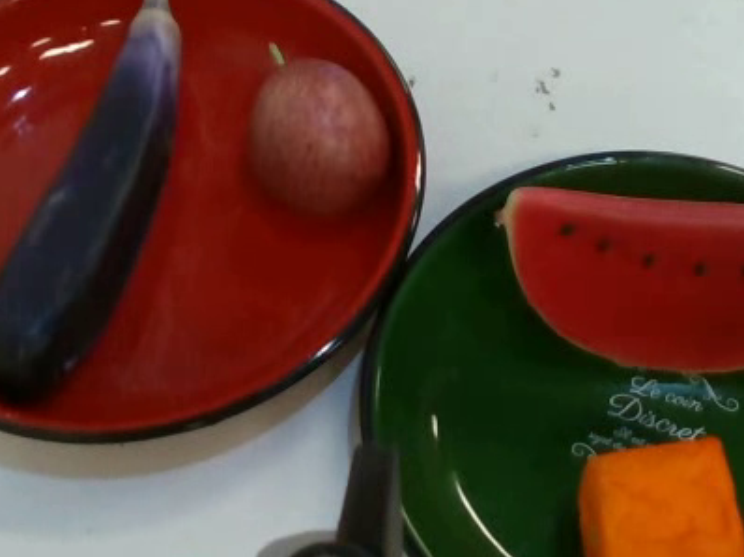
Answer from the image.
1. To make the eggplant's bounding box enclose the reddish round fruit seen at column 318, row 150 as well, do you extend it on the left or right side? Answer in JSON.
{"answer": "right"}
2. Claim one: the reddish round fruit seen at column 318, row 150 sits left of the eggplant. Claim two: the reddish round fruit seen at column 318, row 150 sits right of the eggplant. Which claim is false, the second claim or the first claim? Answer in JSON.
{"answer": "the first claim"}
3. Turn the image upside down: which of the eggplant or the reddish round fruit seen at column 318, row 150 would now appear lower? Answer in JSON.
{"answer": "the reddish round fruit"}
